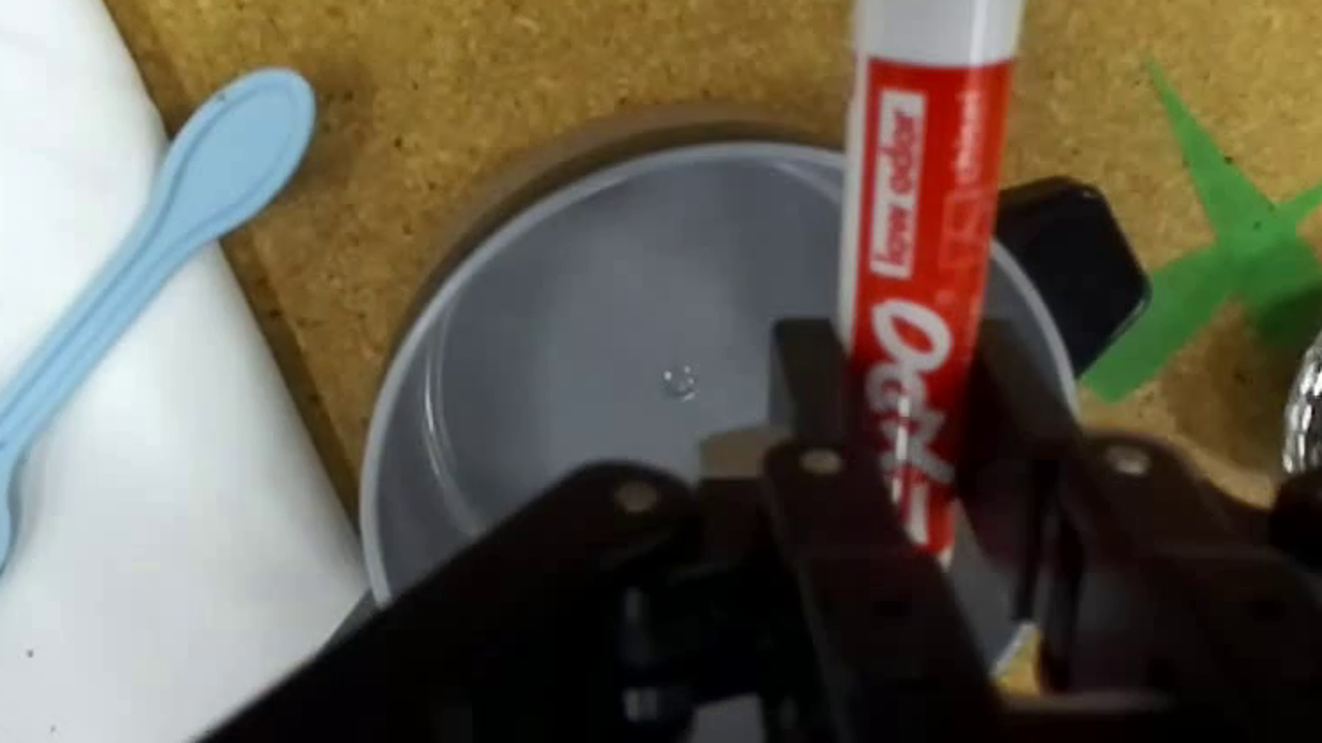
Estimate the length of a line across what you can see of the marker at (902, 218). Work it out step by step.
Physical span ≈ 1.7 cm
Opposite edges: (844, 213), (992, 228)
Span in pixels = √((992 - 844)² + (228 - 213)²) = 149 px
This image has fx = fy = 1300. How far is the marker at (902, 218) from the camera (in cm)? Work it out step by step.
Distance from the camera = focal length · physical span / span in pixels = 1300 · 1.7 / 149 = 14.8 cm
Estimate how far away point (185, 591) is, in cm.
26.5
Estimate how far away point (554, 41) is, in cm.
25.4
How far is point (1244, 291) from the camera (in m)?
0.29
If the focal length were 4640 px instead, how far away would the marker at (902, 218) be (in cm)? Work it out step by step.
Distance from the camera = focal length · physical span / span in pixels = 4640 · 1.7 / 149 = 52.9 cm
